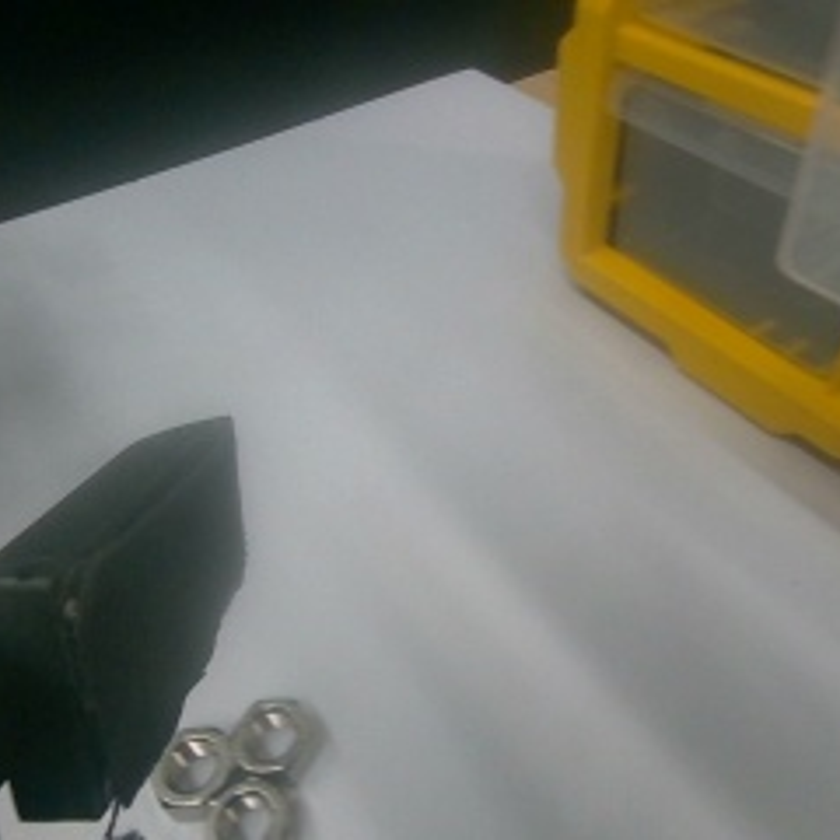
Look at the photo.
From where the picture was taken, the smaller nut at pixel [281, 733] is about 9 in away.
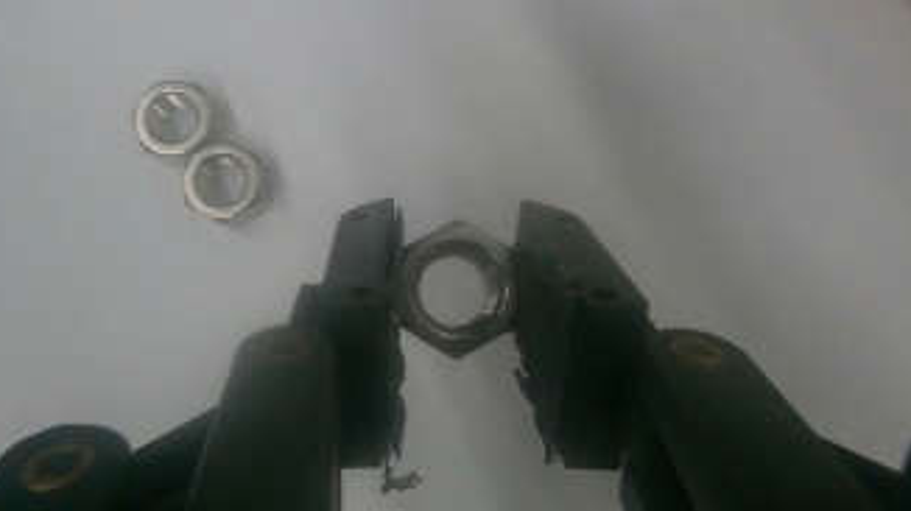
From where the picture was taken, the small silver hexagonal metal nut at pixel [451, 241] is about 4 in away.
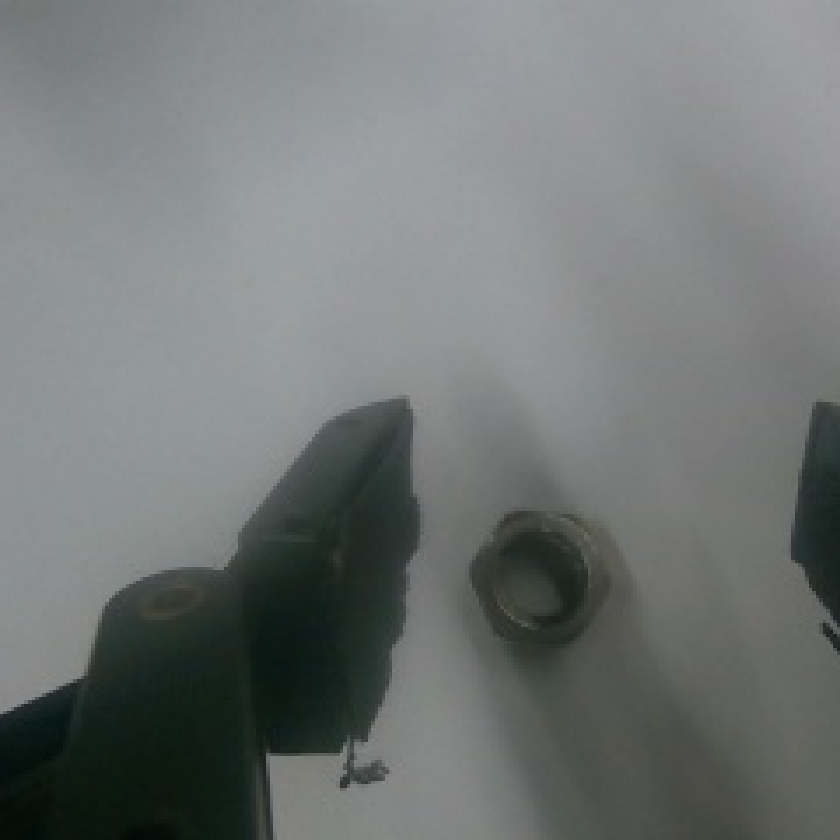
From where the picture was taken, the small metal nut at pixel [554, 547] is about 5 in away.
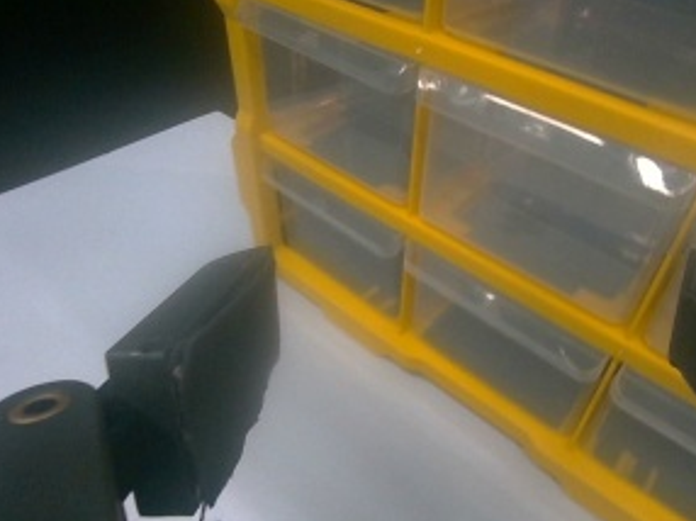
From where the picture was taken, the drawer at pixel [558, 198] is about 9 in away.
